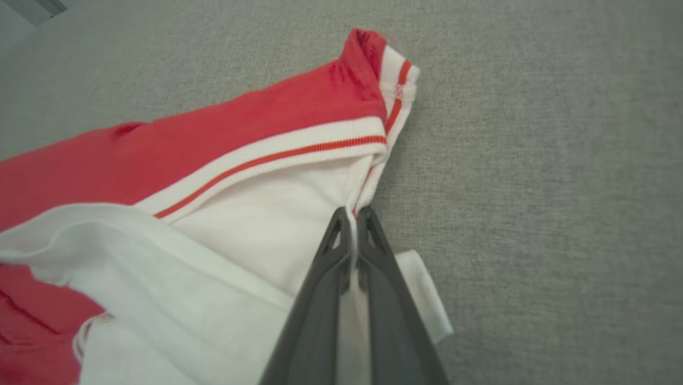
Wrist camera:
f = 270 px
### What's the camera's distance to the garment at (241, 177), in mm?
119

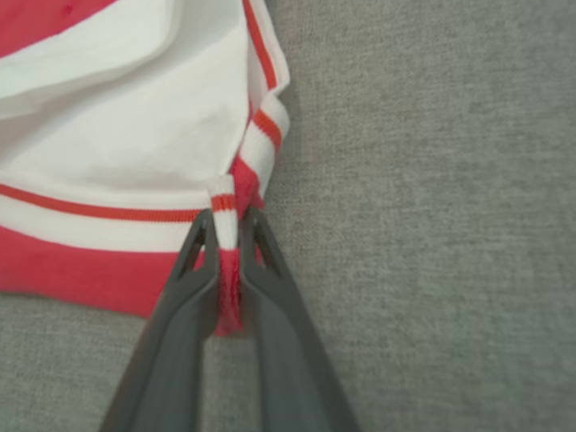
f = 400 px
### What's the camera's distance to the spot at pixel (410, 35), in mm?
128

